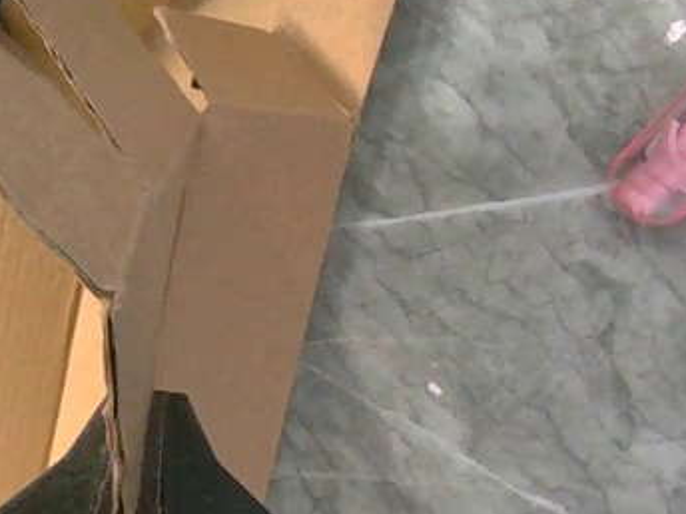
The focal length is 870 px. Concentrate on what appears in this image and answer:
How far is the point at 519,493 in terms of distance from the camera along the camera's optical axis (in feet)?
0.805

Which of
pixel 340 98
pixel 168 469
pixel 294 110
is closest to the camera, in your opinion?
pixel 168 469

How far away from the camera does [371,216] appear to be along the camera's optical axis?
0.255 meters

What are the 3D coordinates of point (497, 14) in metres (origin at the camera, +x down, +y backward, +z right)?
(-0.063, -0.239, 0.038)

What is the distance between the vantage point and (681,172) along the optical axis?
0.707ft

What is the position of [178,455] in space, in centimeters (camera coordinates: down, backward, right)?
(2.5, -10.5, -2.0)

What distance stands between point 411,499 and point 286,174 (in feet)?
0.343

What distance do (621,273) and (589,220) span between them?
0.61 inches

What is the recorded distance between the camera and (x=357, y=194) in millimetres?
256

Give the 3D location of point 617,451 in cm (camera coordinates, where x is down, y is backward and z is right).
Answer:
(5.0, -23.6, 6.9)

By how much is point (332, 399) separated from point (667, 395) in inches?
3.52

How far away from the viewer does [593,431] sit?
0.779 ft

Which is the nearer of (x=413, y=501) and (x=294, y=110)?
(x=294, y=110)

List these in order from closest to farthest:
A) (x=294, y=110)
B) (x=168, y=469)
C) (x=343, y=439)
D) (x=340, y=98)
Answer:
(x=168, y=469) < (x=294, y=110) < (x=340, y=98) < (x=343, y=439)

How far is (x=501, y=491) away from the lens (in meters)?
0.247

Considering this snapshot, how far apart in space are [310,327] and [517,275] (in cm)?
6.2

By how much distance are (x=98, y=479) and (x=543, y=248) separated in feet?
0.545

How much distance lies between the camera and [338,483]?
26.5 cm

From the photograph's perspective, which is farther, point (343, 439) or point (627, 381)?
point (343, 439)

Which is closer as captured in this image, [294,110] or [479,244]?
[294,110]

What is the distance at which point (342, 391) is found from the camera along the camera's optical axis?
26.2 cm

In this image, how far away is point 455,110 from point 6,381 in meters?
0.167

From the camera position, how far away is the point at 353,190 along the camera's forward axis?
256mm
